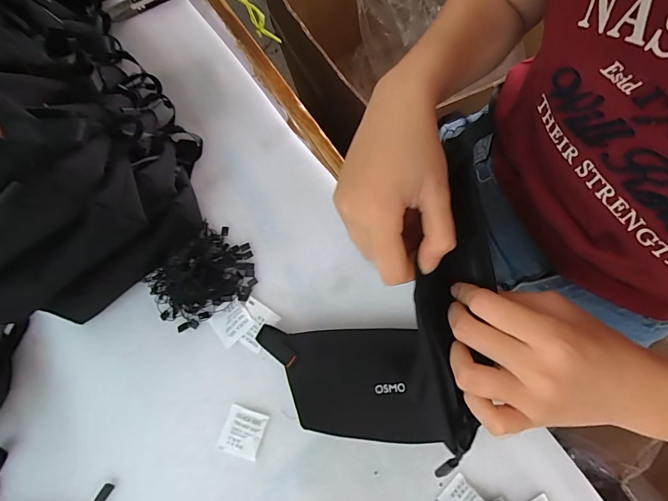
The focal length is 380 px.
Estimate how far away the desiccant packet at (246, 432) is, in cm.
36.2
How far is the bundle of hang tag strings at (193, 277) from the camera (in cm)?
38.4
